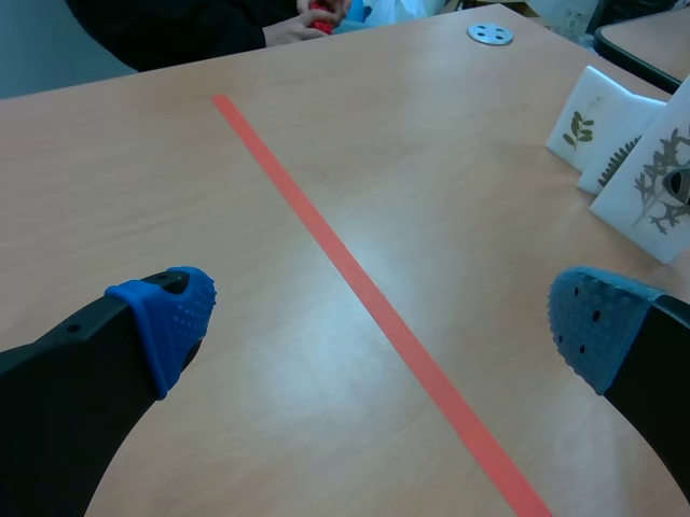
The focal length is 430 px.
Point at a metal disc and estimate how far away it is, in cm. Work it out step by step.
Pixel: (485, 32)
Endpoints: (467, 31), (512, 37)
Span in pixels = √((512 − 467)² + (37 − 31)²) = 45 px
Physical span ≈ 6.9 cm
Distance = focal length × physical span ÷ span in pixels = 430 × 6.9 ÷ 45 = 65.9 cm
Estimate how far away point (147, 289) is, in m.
0.088
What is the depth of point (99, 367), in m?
0.076
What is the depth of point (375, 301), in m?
0.337
